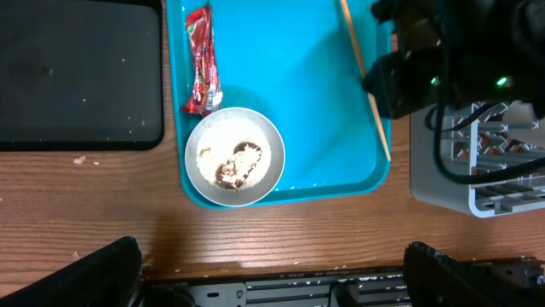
Operator: Please report the distance between the fingertips and the red snack wrapper at 203,102. In centimeters, please. Format: JSON
Robot: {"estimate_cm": 26.6}
Operator: gap between jaw tips and the white bowl at 226,197? In centimeters, please. Format: JSON
Robot: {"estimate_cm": 25.8}
